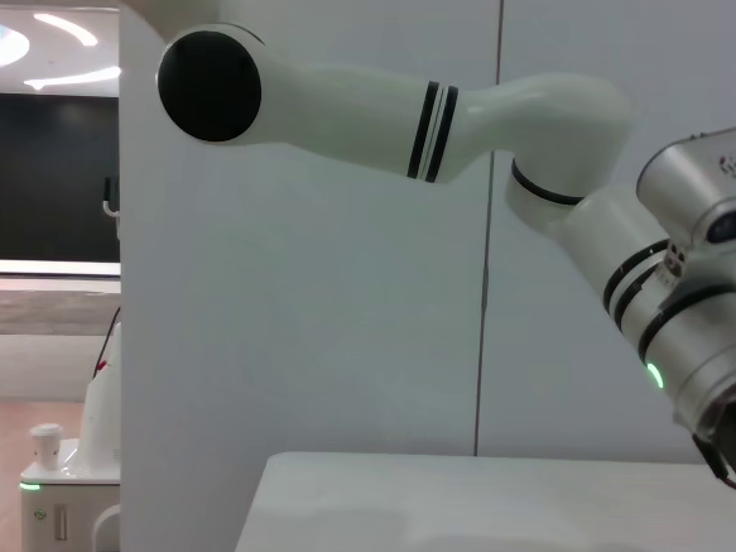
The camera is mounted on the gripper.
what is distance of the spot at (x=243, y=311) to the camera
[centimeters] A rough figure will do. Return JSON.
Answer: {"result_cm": 80}
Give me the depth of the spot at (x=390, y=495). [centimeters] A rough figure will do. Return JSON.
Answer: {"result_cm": 70}
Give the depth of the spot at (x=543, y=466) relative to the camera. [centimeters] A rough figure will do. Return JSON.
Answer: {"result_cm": 79}
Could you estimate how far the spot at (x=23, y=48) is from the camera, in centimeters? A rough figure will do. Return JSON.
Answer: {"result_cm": 387}
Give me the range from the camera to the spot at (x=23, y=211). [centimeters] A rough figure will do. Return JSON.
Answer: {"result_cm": 383}
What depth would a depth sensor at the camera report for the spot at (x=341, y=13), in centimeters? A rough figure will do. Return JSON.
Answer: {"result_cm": 75}
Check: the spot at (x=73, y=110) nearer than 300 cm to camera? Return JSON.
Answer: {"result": false}
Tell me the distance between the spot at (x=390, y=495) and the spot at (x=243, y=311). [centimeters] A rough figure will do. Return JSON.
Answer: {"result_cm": 24}
